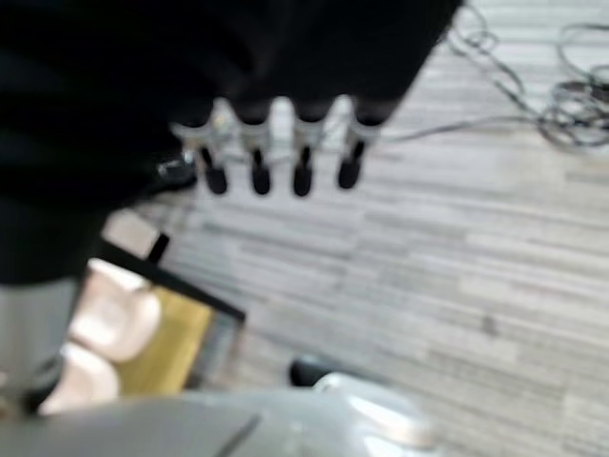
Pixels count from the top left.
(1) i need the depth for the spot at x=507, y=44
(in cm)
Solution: 87.5 cm.
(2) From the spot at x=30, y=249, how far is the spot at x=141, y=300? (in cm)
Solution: 33.3 cm.
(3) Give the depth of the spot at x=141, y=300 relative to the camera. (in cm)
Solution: 37.6 cm.
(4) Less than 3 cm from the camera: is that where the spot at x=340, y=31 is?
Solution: No.
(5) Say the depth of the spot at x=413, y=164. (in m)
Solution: 0.768 m.
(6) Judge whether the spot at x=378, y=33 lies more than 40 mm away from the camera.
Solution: Yes.
